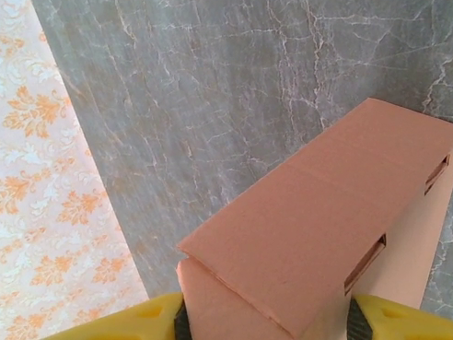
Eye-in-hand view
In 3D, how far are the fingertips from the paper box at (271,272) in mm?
I estimate 16 millimetres.
